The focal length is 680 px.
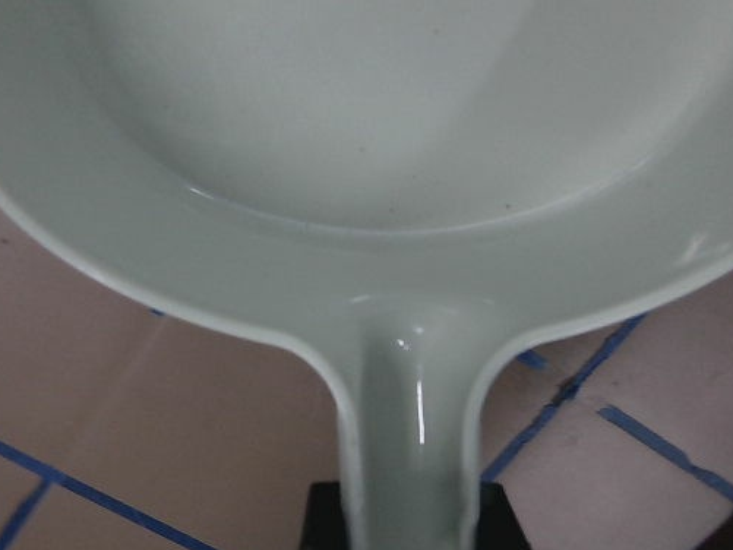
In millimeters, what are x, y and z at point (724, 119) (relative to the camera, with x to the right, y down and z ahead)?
(94, -41, 181)

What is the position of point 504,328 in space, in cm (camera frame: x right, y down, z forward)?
(3.2, 1.2, 15.9)

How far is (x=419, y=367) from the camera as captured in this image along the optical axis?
0.159 meters

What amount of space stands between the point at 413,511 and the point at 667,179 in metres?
0.113

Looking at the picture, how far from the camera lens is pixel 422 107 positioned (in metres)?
0.203

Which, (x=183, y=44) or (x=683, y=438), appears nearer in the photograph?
(x=183, y=44)

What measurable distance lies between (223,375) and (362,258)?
251 mm

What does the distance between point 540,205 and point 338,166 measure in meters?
0.061

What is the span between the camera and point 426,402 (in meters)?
0.153

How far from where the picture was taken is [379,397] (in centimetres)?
15.4

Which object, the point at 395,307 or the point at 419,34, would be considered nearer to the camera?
the point at 395,307

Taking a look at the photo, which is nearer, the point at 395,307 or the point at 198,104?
the point at 395,307

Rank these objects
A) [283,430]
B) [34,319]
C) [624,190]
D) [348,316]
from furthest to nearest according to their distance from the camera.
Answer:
[283,430], [34,319], [624,190], [348,316]

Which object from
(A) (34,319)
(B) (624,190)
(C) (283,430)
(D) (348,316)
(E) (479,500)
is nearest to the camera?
(E) (479,500)

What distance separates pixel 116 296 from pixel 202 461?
0.125 m

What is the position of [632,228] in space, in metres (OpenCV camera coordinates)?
(0.070, -0.012, 0.179)

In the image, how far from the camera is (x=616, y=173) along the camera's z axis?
0.199 metres

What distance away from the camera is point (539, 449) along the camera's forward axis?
1.468ft

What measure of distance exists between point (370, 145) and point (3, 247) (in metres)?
0.277

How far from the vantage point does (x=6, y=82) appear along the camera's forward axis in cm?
16.4

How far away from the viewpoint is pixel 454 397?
15.2 cm

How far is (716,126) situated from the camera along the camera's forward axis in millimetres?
182

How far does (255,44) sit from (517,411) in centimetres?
31.4
